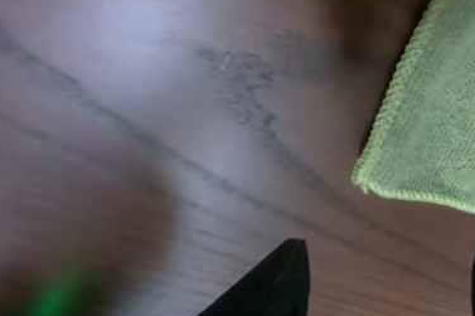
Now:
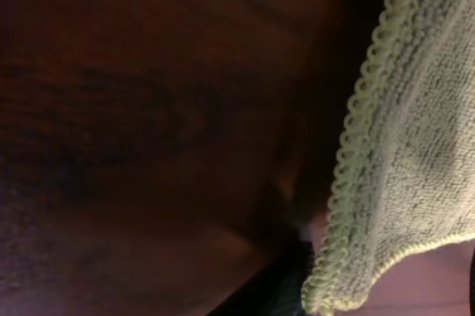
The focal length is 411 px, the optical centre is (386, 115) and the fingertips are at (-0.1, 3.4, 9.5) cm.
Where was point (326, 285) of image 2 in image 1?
[366, 167]
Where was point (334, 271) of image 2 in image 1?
[371, 160]
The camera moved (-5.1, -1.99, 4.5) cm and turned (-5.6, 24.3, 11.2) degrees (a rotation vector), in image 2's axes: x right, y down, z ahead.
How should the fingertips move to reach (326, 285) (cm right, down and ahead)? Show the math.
Same point in image 1: (366, 167)
Lens distortion: small
With the camera's turn undone = (366, 167) rotated by (5.6, -24.3, -11.2) degrees = (186, 151)
Shift in x = 186 - 326 = -140 px
Pixels from centre = 186 - 386 = -200 px
Depth = (focal length × move right - pixels from centre × move ahead) / shift = (411 × (-5.1) - (-200) × 4.5) / (-140) = (-2096.1 - (-900)) / (-140) = -1196.1 / (-140) = 8.5 cm
Right of the camera = (x - centre x) × depth / focal length = (326 - 386) × 8.5 / 411 = -1.2 cm
Down from the camera = (y - centre y) × depth / focal length = (285 - 115) × 8.5 / 411 = 3.5 cm
Offset = (right, down, depth) - fingertips = (-1.2, 3.5, 8.5) - (-0.1, 3.4, 9.5) = (-1.1, 0.1, -1.0) cm
Would the fingertips close on that exact spot? yes
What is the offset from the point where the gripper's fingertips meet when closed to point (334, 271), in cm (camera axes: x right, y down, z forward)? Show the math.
Same point in image 1: (371, 160)
Lens distortion: small
With the camera's turn undone = (371, 160) rotated by (5.6, -24.3, -11.2) degrees = (190, 143)
Shift in x = 190 - 334 = -144 px
Pixels from centre = 190 - 386 = -196 px
Depth = (focal length × move right - pixels from centre × move ahead) / shift = (411 × (-5.1) - (-196) × 4.5) / (-144) = (-2096.1 - (-882)) / (-144) = -1214.1 / (-144) = 8.4 cm
Right of the camera = (x - centre x) × depth / focal length = (334 - 386) × 8.4 / 411 = -1.1 cm
Down from the camera = (y - centre y) × depth / focal length = (271 - 115) × 8.4 / 411 = 3.2 cm
Offset = (right, down, depth) - fingertips = (-1.1, 3.2, 8.4) - (-0.1, 3.4, 9.5) = (-1.0, -0.2, -1.1) cm
Would the fingertips close on that exact spot? yes
